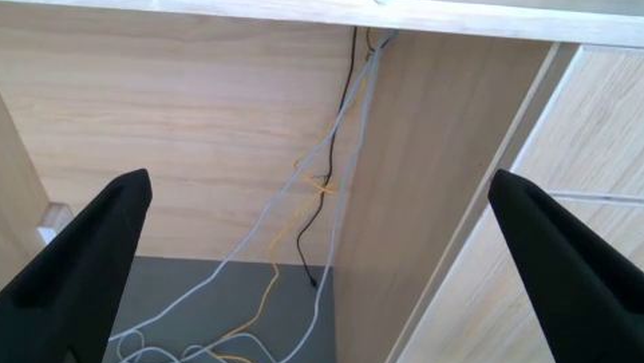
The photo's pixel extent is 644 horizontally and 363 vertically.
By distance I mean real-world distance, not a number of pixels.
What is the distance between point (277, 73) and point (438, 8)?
2.001 feet

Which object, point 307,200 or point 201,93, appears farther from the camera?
point 307,200

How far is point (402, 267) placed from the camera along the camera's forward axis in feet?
2.010

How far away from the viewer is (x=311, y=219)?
110.2 centimetres

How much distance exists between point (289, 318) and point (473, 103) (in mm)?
840

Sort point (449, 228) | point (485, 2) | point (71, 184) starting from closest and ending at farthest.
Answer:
point (485, 2) → point (449, 228) → point (71, 184)

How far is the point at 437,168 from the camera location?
0.513 meters

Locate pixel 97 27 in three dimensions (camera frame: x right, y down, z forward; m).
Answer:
(-0.392, -0.267, 0.775)

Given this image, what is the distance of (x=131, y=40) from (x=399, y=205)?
0.550m

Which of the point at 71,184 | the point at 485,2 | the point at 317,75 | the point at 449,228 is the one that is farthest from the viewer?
the point at 71,184

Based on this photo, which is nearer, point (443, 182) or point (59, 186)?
point (443, 182)

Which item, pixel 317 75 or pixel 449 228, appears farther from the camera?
pixel 317 75

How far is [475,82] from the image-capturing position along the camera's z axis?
0.427 m

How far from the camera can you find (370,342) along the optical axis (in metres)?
0.761

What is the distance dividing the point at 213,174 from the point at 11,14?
1.552ft

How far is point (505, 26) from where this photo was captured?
0.265m

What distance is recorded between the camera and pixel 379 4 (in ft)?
0.838

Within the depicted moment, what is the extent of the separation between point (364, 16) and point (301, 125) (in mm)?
664

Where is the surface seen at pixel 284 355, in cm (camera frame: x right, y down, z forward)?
(-9.0, 41.8, 106.1)

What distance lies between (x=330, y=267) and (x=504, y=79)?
909 millimetres

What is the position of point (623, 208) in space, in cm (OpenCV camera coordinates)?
(23.8, 2.2, 37.7)

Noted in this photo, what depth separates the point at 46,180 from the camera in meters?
1.021

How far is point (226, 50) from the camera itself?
2.654ft
